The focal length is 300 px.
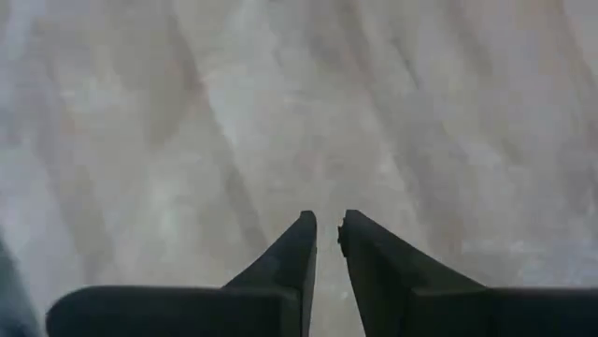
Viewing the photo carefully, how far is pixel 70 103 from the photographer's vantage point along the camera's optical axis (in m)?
0.173

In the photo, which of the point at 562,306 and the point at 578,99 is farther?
the point at 578,99

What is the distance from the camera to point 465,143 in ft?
0.576

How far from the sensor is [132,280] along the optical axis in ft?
0.561

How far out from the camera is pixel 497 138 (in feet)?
0.577

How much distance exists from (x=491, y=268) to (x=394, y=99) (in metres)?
0.113

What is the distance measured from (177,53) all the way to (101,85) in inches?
1.88

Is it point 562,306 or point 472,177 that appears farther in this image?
point 472,177

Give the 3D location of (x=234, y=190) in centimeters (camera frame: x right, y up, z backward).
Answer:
(-3.7, -1.2, -17.3)

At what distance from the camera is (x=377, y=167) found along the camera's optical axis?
6.87 inches

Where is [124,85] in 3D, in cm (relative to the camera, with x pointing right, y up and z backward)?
(-10.1, 4.9, -17.4)

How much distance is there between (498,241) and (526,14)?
0.443 ft

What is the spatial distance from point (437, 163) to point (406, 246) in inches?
4.53

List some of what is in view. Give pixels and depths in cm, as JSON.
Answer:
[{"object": "wrap", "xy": [279, 111], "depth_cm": 17.5}]

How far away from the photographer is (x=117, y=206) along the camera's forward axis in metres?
0.172

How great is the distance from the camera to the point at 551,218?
0.175 metres

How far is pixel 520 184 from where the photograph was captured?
0.576 feet
